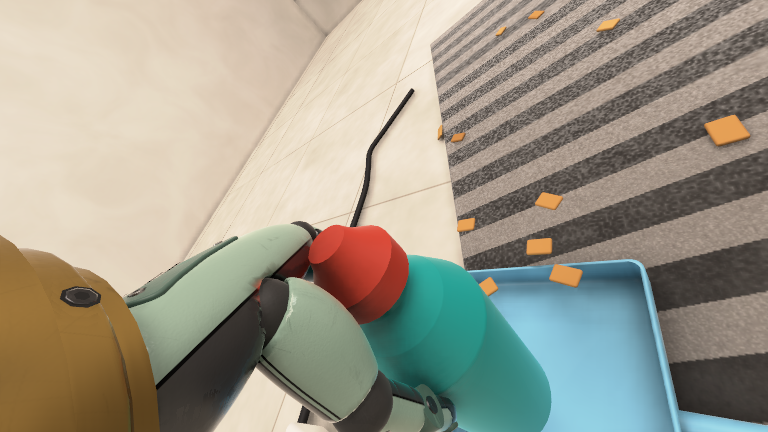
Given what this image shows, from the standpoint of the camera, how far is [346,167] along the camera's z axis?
33.25 inches

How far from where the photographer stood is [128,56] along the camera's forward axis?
177.2 centimetres

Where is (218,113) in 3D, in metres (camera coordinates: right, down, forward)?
(-1.189, -0.736, 2.094)

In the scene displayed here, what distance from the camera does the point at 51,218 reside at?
4.657 ft

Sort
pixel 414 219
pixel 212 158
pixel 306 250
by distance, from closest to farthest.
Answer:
pixel 306 250 → pixel 414 219 → pixel 212 158

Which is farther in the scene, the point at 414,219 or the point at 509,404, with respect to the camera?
the point at 414,219

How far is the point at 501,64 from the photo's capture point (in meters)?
0.571

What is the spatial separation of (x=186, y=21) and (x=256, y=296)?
278.4 centimetres

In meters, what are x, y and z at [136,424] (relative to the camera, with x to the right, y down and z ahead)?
(-0.032, 0.027, 0.038)

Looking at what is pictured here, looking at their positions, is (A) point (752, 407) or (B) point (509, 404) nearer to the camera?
(B) point (509, 404)

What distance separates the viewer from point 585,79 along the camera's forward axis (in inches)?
16.14

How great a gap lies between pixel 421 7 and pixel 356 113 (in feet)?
1.907

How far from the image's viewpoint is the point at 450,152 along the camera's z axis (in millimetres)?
531

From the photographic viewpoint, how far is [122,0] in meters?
1.805

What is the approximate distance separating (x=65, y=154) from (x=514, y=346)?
7.234ft

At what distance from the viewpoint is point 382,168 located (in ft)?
2.278

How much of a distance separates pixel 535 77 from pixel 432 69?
0.383m

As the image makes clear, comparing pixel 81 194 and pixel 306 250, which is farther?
pixel 81 194

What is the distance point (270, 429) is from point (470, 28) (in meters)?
0.971

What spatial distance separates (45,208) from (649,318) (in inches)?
86.53

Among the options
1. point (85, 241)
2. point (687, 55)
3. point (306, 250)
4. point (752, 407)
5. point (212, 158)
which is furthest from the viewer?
point (212, 158)

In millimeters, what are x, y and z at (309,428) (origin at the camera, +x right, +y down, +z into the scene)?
(-95, 272, 374)

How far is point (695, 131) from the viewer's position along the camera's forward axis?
28.4cm
